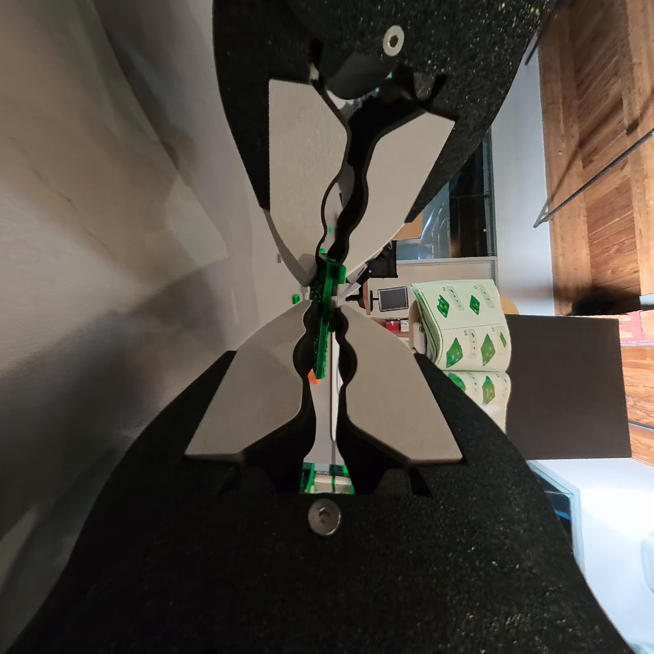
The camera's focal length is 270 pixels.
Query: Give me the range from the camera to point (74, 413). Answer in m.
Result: 0.08 m
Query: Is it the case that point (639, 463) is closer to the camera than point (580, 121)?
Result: yes
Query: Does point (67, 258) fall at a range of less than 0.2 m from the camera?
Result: yes
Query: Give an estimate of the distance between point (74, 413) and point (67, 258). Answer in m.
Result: 0.04 m
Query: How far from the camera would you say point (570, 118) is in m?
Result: 3.60 m
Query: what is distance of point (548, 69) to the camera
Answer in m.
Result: 3.71 m
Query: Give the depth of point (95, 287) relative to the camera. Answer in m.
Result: 0.08 m
